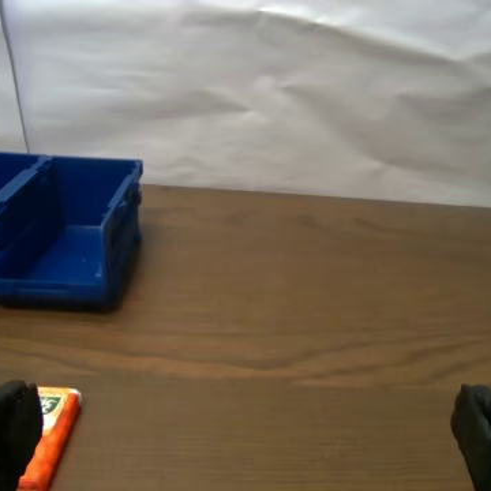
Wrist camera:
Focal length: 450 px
Q1. Estimate the left/right move needed to align the gripper with the orange box located at <60, 400>. Use a full sentence.
A1. Lining my fingers up with the orange box located at <60, 400> takes a sideways move of 4.8 inches left.

Q2. Going 10 inches along the direction the fingers point: short of the orange box located at <60, 400> still? (yes/no)
A2. no

Q3. In the end effector frame, what up/down move lines me up with the orange box located at <60, 400>? Use a full sentence.
A3. The vertical component of the orange box located at <60, 400>'s offset from the gripper axis, in the wrist image, is 5.5 inches down.

